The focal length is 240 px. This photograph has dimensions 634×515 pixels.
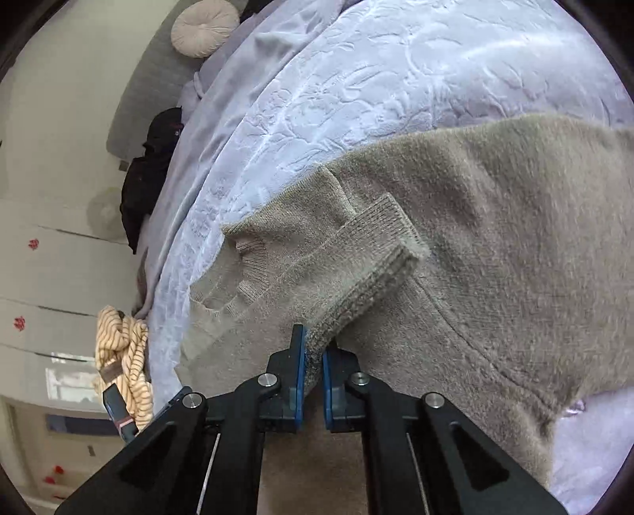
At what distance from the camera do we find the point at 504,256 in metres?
0.09

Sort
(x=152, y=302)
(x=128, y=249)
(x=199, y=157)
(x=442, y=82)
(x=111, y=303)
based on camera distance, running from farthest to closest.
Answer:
(x=128, y=249) → (x=111, y=303) → (x=152, y=302) → (x=199, y=157) → (x=442, y=82)

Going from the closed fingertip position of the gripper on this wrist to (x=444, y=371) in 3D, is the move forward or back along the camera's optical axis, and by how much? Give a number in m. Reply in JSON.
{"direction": "back", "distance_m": 0.030}

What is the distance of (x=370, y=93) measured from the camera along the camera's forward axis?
147 mm

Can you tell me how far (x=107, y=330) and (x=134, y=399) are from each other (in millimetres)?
223

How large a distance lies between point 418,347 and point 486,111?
14.0 cm

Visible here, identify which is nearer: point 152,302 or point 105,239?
point 152,302

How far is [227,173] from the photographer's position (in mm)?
275

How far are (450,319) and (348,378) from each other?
0.06 meters

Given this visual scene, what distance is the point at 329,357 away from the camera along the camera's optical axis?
9.7 centimetres

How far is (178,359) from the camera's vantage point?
0.39m

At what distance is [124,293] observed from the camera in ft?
5.37

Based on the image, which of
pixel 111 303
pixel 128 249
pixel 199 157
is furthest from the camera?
pixel 128 249

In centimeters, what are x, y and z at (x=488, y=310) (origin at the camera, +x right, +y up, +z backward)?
(8.1, -1.8, -8.9)

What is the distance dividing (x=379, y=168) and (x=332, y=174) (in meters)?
0.03

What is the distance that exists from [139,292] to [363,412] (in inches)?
34.08

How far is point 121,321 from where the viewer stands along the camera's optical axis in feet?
1.97

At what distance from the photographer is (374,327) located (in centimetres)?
12.8

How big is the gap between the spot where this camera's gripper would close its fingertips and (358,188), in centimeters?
9.3

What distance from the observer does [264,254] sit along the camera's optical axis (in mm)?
199

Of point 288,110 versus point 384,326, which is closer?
point 384,326

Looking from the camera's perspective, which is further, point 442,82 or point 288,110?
point 288,110

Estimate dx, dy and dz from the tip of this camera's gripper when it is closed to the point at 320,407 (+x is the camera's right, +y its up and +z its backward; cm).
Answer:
(0.5, -5.6, -1.7)

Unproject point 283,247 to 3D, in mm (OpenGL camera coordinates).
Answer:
(-21, 18, -184)

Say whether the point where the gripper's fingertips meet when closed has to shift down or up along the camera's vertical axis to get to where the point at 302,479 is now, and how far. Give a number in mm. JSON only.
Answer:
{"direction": "down", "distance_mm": 126}

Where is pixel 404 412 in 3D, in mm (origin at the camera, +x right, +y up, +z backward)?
(30, -45, -64)

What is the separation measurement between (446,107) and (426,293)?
4.44 inches
